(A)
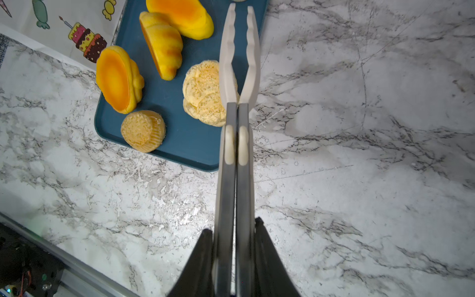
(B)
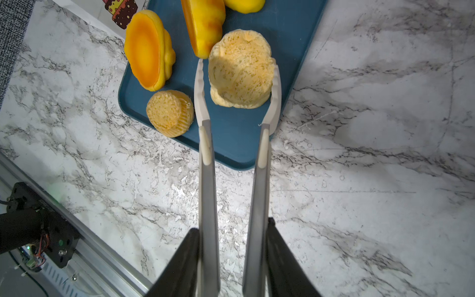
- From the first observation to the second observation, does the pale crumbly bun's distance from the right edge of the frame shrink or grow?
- shrink
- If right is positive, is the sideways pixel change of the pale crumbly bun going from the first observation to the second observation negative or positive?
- positive
